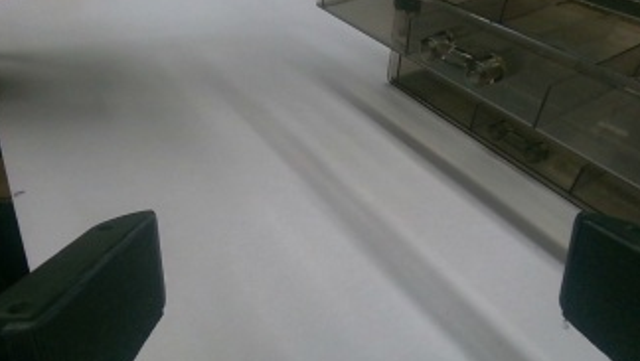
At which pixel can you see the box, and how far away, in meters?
[585, 70], 0.136 meters

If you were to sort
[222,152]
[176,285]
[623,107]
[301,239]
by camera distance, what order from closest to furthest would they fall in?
[623,107] < [176,285] < [301,239] < [222,152]

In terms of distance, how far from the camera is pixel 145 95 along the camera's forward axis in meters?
0.300

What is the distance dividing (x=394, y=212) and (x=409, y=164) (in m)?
0.042

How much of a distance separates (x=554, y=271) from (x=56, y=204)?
0.804 feet

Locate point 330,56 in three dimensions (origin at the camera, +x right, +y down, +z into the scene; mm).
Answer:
(9, -102, 359)

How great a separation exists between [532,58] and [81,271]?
150mm

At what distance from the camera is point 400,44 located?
202mm

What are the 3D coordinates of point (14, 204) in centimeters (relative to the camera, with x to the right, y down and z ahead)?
(-15.7, 1.2, 21.6)

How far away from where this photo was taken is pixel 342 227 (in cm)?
21.0

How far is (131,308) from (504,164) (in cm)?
22.9

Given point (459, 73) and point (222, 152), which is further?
point (222, 152)

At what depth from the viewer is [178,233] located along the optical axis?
0.204 m

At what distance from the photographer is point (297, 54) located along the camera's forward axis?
1.177 feet

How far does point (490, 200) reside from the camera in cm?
23.0

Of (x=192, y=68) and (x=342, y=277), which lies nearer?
(x=342, y=277)

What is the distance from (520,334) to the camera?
0.552 feet

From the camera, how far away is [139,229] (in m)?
0.082
